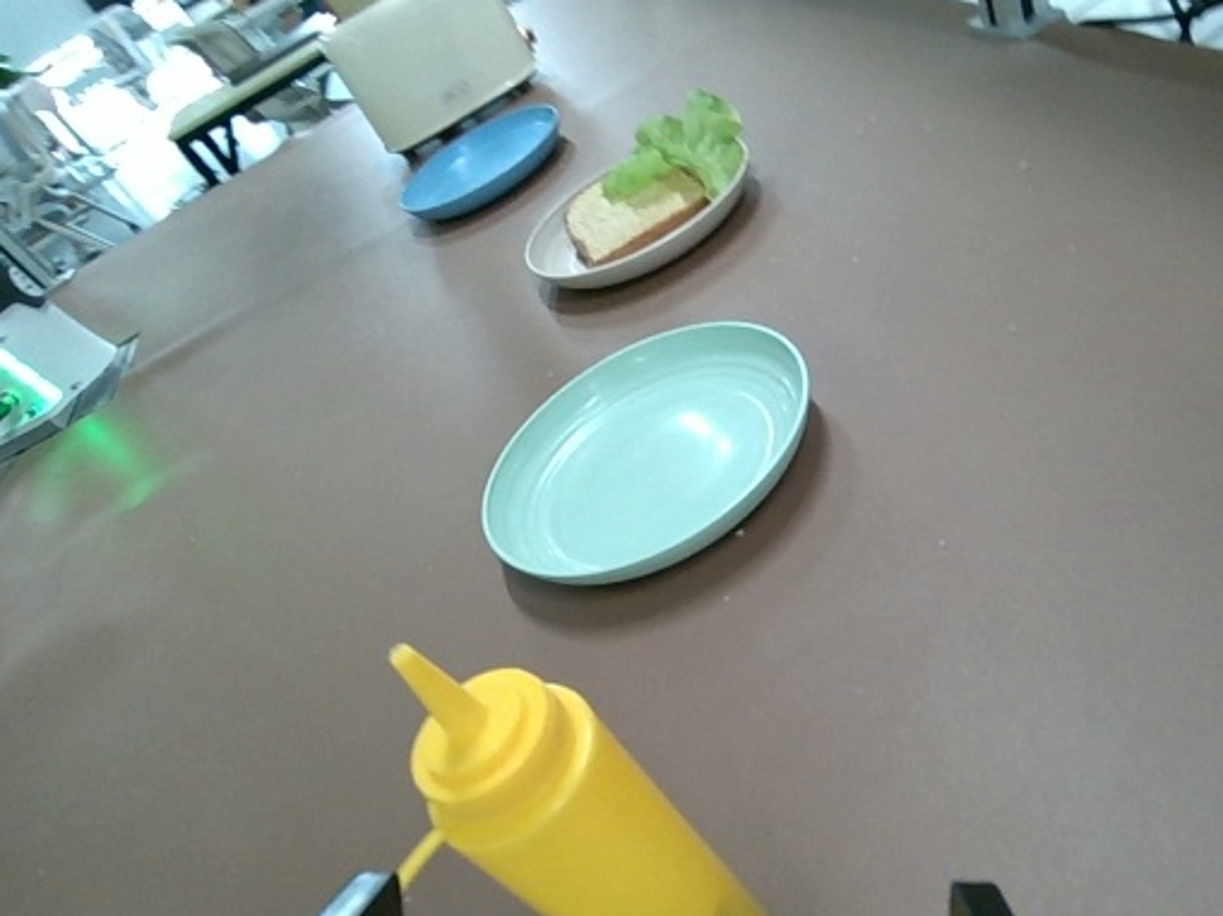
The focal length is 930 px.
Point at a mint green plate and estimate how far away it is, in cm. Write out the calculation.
Pixel: (654, 450)
Edges: (492, 551), (806, 363)
Apparent size = sqrt((806 - 492)^2 + (551 - 363)^2) = 366 px
True size: about 19.5 cm
Distance from the camera = focal length * true size / apparent size = 930 * 19.5 / 366 = 49.5 cm
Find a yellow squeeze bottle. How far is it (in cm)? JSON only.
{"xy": [597, 847], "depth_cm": 23.0}
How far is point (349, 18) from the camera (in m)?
1.135
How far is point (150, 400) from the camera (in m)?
0.977
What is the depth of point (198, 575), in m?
0.666
